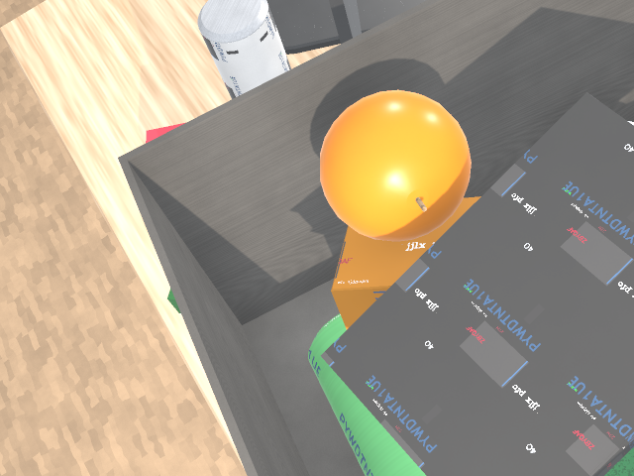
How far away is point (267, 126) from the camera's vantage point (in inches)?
19.23

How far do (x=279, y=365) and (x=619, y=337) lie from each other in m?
0.297

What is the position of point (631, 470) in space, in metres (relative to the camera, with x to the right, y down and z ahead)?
(0.180, 0.133, 0.505)

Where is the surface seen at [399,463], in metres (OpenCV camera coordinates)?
(0.047, 0.129, 0.499)

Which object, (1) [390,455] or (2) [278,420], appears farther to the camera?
(2) [278,420]

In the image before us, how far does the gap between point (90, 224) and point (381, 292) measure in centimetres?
137.9

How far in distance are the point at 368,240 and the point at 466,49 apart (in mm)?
127

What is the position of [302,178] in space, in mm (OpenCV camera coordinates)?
(-9, -37, 538)

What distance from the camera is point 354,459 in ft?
1.893

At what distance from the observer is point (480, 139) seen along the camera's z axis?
1.931 ft

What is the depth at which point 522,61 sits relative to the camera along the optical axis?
1.779 feet

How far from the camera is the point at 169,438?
1.486 metres

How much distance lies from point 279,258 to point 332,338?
0.256 feet

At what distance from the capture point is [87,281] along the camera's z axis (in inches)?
66.35

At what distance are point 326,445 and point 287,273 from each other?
122 mm

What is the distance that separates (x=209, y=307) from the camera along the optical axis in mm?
494

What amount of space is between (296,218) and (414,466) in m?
0.174

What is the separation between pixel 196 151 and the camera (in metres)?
0.479

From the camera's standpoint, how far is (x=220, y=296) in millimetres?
595
